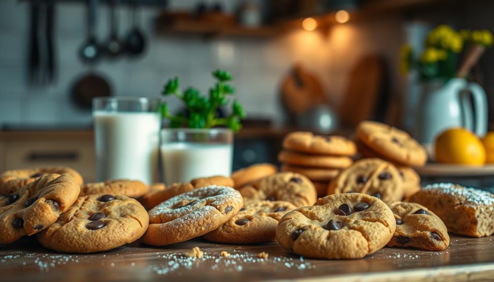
Between the yellow lemon at pixel (459, 147) and the white ceramic pitcher at pixel (450, 109), the lens is nearest to the yellow lemon.
The camera is separated from the glass of milk at pixel (127, 138) by 889mm.
Side to side, the width of the glass of milk at pixel (127, 138) is about 70mm.
